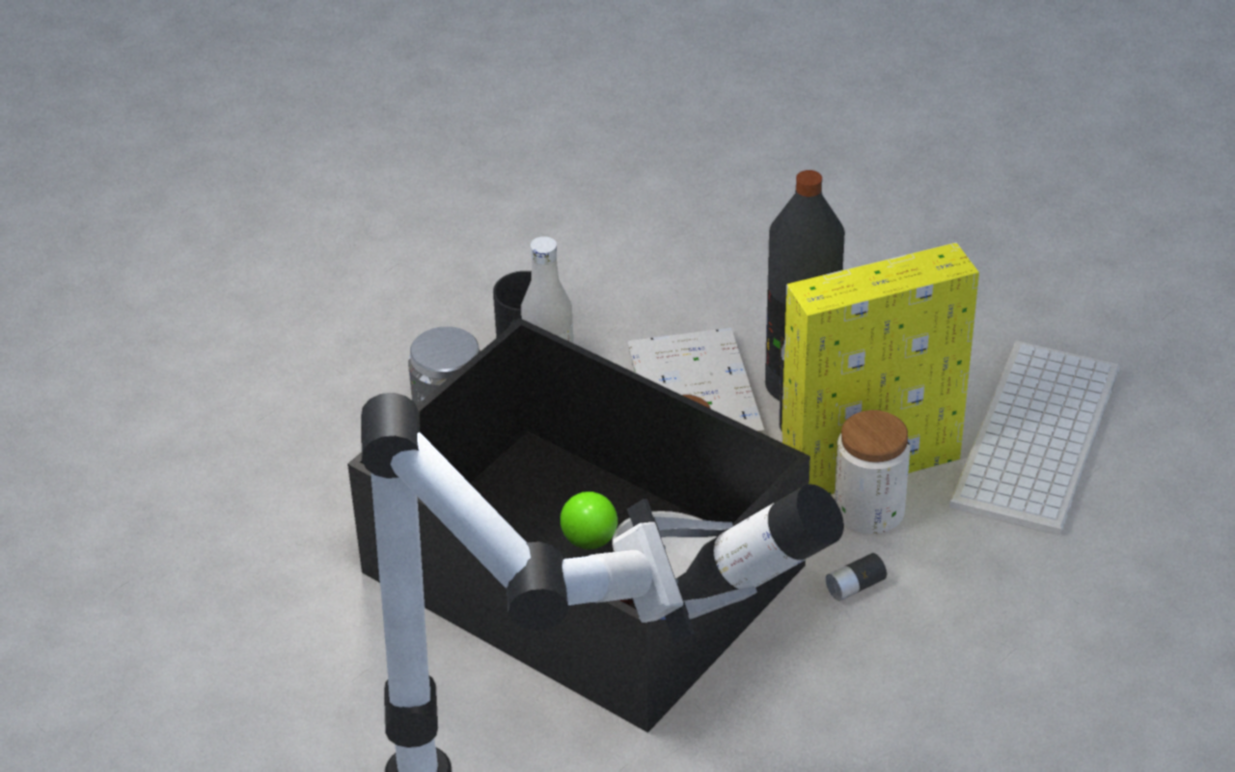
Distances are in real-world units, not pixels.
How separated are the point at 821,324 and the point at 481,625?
49.3 cm

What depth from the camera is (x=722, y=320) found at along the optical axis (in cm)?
302.1

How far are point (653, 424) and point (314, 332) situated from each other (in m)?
0.536

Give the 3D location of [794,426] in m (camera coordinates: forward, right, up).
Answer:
(2.722, 0.201, -0.045)

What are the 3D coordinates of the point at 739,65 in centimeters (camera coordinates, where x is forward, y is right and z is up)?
(344.4, 17.5, 46.1)

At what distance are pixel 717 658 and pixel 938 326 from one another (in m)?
0.444

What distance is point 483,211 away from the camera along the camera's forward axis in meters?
3.199

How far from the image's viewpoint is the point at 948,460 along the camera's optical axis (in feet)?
9.241

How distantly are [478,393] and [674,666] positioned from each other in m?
0.427

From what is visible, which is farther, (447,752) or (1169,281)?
(1169,281)

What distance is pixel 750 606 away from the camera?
261.4 cm

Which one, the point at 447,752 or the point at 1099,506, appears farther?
the point at 1099,506

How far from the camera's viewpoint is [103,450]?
286.5 centimetres

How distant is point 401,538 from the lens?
2.203 m

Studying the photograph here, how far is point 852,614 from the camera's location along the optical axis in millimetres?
2643

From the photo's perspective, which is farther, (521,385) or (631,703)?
(521,385)

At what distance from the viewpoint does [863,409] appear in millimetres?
2710
